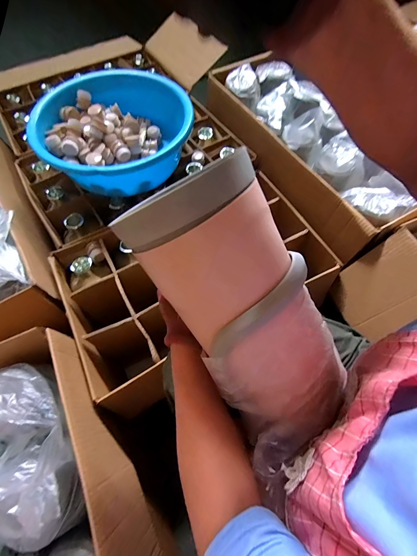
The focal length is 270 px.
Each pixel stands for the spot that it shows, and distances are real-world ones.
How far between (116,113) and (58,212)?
1.035 feet

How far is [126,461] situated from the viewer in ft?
1.725

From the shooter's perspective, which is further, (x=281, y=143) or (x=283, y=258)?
(x=281, y=143)

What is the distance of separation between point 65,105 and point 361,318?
0.914m

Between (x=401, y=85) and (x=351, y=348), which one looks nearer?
(x=401, y=85)

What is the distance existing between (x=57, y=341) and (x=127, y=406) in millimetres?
191

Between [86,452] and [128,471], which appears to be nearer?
[86,452]

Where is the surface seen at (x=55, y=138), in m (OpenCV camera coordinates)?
(-0.369, -0.337, 0.646)

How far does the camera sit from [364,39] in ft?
0.576

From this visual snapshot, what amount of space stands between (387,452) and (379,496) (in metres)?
0.030

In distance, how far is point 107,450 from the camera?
47.0 centimetres

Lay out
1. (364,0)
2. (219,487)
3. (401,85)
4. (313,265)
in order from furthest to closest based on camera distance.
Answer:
(313,265) > (219,487) > (401,85) > (364,0)

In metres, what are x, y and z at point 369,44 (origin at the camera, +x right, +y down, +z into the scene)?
(0.107, -0.155, 0.178)

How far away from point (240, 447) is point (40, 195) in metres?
0.808

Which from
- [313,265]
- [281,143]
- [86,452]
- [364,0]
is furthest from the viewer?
[281,143]

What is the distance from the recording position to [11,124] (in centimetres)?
83.6

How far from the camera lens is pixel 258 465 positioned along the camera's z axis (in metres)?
0.282

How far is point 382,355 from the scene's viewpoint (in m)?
0.273

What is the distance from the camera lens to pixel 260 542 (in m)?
0.214

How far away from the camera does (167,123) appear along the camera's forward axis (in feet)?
2.549

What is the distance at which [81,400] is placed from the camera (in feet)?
1.486

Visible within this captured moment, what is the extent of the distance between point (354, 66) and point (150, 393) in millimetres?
564

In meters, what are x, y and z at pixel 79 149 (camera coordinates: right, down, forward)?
(-0.317, -0.317, 0.658)
